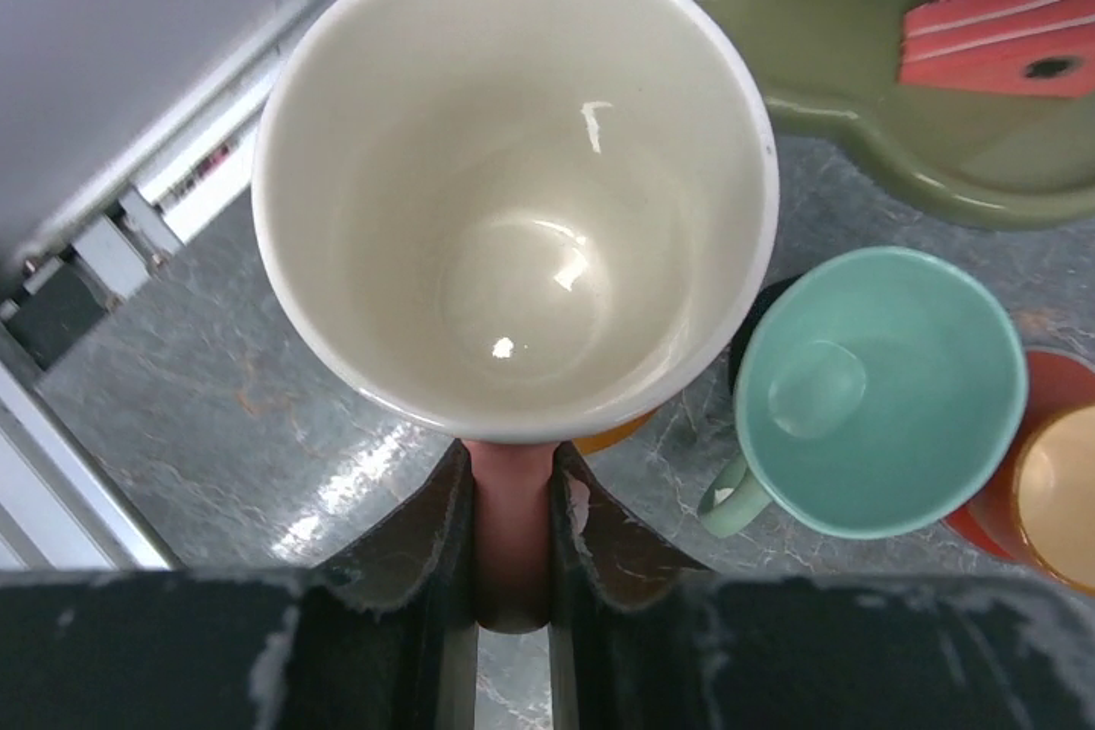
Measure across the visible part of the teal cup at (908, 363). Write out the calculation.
Physical size ≈ 9.4 cm
Opposite edges: (772, 500), (984, 288)
Size in pixels = √((984 - 772)² + (500 - 288)²) = 300 px
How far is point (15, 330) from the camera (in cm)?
30.2
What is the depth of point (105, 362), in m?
0.282
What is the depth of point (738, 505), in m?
0.216
